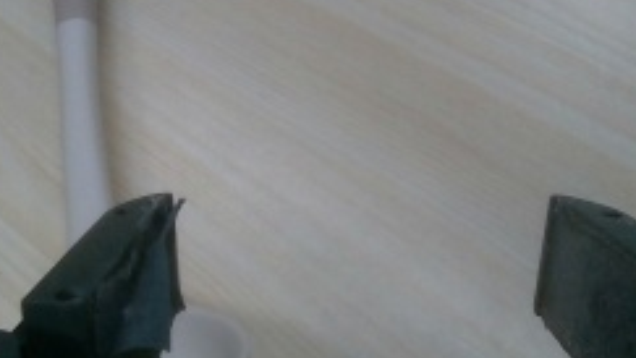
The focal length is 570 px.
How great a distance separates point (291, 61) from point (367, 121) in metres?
0.04

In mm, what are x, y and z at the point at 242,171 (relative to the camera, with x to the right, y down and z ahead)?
(-26, -3, 191)

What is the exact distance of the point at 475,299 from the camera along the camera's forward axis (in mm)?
164

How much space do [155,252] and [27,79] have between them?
16.8 cm

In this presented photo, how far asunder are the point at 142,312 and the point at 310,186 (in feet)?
0.36

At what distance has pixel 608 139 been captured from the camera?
18.7 cm

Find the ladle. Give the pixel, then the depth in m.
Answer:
(95, 158), 0.180 m

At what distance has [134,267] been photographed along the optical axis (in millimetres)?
77

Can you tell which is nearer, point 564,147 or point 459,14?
point 564,147

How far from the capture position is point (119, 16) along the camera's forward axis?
23.2 centimetres

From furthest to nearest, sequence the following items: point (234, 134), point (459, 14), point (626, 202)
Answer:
point (459, 14), point (234, 134), point (626, 202)

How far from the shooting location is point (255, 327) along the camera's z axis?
0.16 meters

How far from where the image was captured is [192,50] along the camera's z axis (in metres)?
0.22

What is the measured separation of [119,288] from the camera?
0.07 m

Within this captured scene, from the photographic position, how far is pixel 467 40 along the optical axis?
212 mm

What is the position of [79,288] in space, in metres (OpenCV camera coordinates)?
(-0.028, 0.013, 0.066)

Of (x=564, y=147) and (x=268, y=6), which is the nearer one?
(x=564, y=147)

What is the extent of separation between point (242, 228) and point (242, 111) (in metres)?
0.05
